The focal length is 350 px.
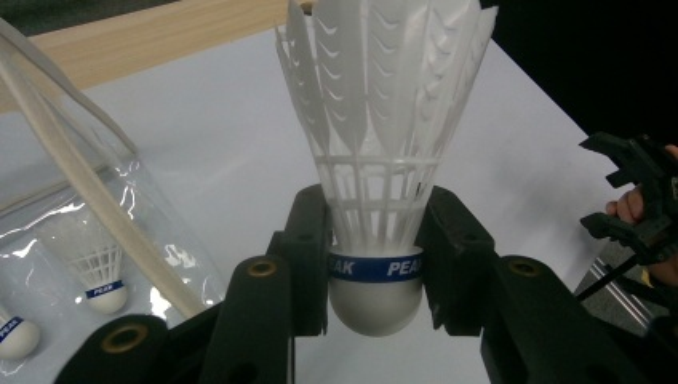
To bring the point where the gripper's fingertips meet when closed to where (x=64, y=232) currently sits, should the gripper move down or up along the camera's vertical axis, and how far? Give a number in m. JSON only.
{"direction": "down", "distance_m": 0.023}

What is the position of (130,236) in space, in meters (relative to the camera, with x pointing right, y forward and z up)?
(-0.077, 0.127, -0.016)

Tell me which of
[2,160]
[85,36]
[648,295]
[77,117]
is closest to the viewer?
[2,160]

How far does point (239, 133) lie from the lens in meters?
0.378

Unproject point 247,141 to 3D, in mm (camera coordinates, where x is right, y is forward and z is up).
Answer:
(-101, 377, 55)

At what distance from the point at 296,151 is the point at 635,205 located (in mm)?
365

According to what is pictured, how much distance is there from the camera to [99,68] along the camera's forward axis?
364 millimetres

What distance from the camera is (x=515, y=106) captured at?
530mm

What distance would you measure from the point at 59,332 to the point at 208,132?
0.704 feet

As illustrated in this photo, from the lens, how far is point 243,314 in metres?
0.057

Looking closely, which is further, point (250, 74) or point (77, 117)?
point (250, 74)

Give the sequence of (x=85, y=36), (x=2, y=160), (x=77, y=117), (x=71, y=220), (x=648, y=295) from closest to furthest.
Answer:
(x=71, y=220)
(x=2, y=160)
(x=77, y=117)
(x=85, y=36)
(x=648, y=295)

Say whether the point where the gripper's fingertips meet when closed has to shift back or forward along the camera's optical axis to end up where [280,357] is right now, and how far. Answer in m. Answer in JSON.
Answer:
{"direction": "back", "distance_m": 0.064}

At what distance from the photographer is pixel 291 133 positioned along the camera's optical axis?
0.398 metres

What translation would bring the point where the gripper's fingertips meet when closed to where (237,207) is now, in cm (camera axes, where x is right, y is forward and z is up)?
(-11.1, 23.3, -0.7)

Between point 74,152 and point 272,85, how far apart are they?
29.8 centimetres

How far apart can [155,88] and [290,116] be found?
0.145 m

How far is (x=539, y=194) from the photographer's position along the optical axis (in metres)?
0.472

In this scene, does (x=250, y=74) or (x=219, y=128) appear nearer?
(x=219, y=128)

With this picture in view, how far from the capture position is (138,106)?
0.356 m

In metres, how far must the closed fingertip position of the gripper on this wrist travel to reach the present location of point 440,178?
0.343

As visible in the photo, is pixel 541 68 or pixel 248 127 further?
pixel 541 68

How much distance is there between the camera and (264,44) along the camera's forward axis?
1.433 ft

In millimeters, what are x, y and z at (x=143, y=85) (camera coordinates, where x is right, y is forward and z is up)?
(-209, 367, 113)

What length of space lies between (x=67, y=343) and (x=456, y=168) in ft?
1.415

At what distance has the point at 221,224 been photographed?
0.335 metres

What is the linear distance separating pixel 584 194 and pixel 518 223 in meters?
0.139
